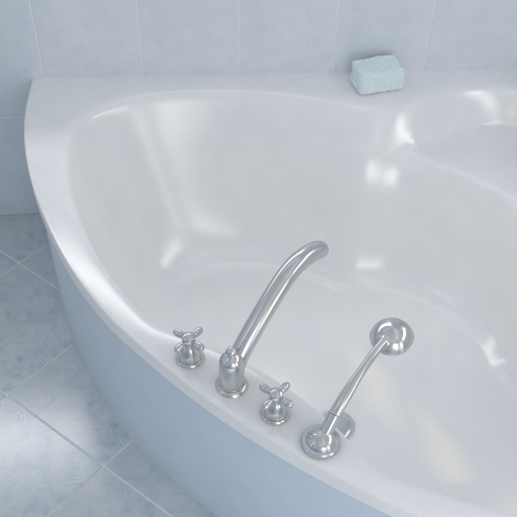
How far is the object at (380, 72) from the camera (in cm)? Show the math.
Edges: (350, 75), (404, 75)
Physical size ≈ 14.4 cm
Apparent size = 404 - 350 = 54 px
Focal length ≈ 880 px
Depth = focal length · physical size / apparent size = 880 · 14.4 / 54 = 234.7 cm
